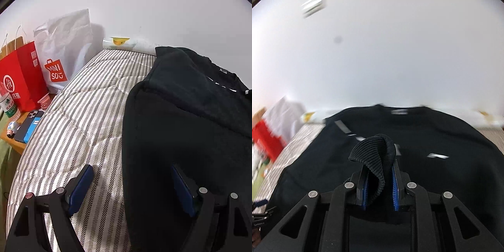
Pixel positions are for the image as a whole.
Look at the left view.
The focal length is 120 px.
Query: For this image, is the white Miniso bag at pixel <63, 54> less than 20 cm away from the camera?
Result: no
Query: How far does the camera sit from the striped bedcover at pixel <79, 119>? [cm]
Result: Somewhere near 14.7 cm.
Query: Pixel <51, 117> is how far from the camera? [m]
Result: Looks like 0.146 m.
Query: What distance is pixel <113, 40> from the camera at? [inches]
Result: 12.5 in.
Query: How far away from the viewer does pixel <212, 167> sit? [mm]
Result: That's 115 mm.
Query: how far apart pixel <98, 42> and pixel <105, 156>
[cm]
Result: Around 41.9 cm, point to point.
